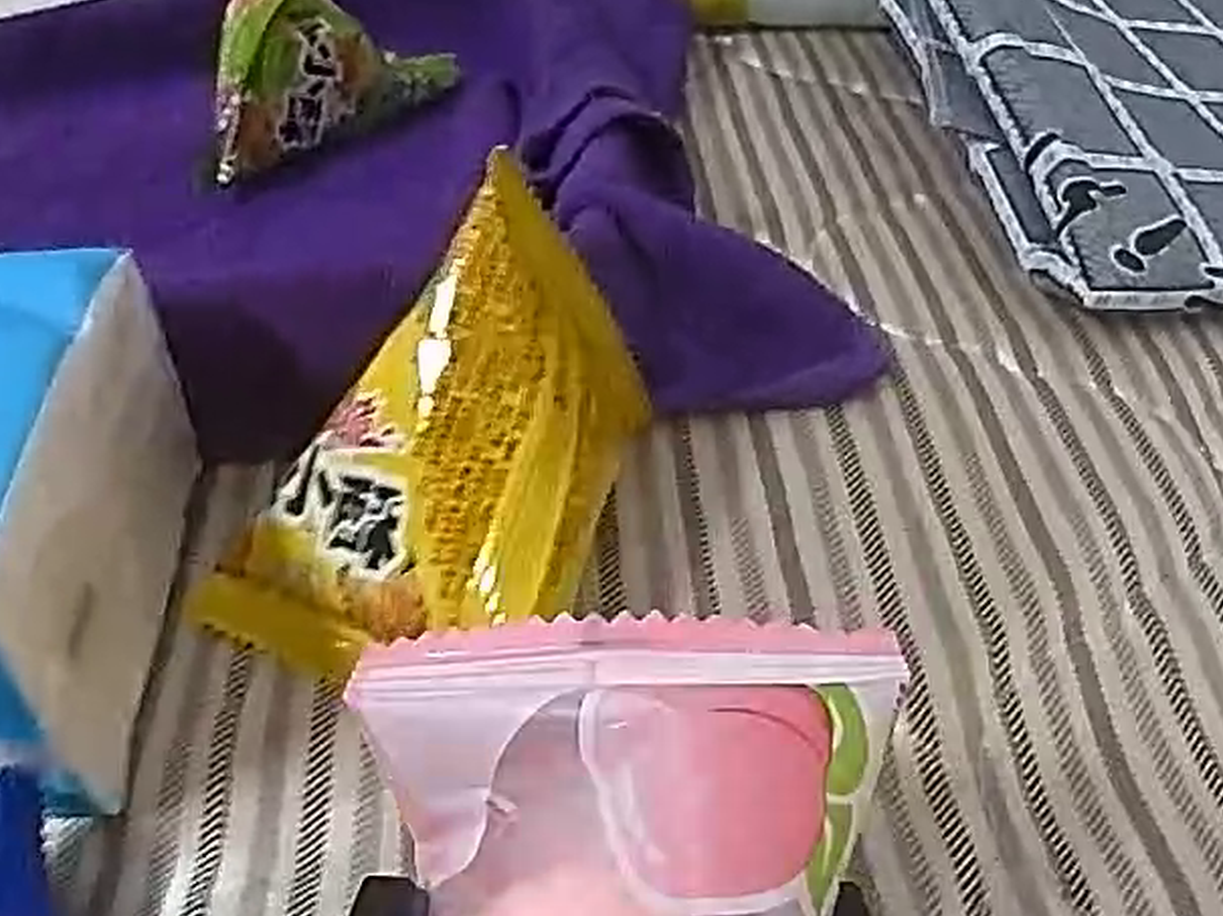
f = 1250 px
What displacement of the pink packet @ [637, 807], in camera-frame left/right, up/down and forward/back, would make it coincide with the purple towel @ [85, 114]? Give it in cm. left by 17.2 centimetres, up by 17.3 centimetres and forward by 25.3 centimetres
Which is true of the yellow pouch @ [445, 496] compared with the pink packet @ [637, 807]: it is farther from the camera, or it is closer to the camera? farther
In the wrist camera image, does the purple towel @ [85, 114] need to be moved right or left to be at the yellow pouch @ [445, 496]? right
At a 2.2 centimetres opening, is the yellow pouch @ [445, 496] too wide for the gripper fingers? yes
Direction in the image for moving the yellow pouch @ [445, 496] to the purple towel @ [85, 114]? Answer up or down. up
